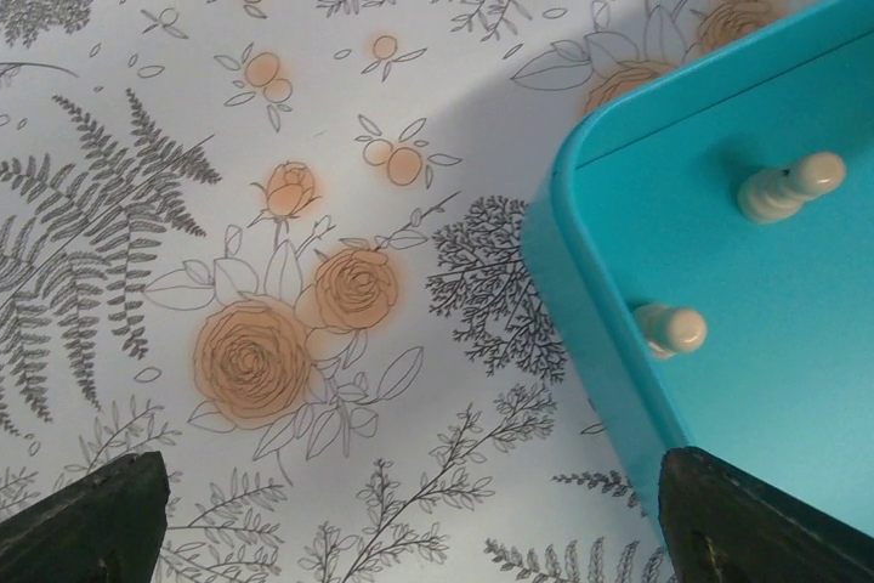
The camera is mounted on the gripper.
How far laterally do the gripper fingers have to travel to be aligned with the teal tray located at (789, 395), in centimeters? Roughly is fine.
I'd say 11 centimeters right.

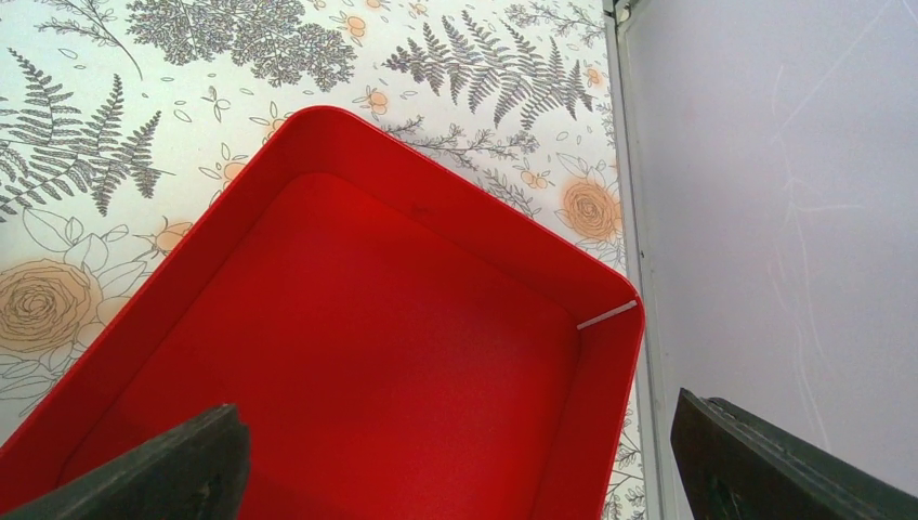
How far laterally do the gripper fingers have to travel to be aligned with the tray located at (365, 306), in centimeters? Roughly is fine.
I'd say 5 centimeters left.

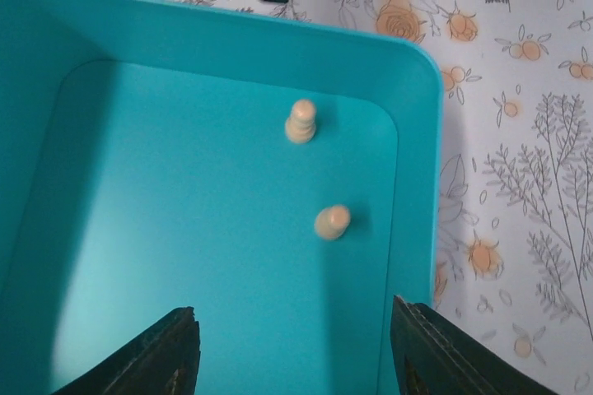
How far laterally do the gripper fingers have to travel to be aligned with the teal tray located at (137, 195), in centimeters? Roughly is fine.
I'd say 8 centimeters left.

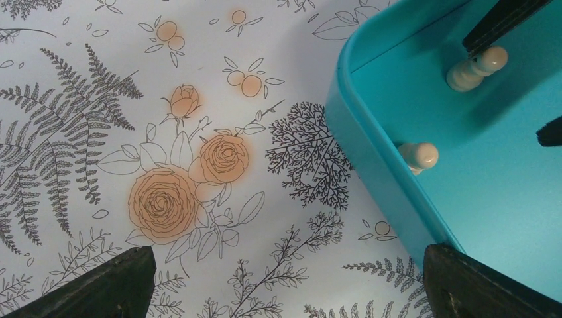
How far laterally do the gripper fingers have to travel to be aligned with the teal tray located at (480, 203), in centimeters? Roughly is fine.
I'd say 10 centimeters right.

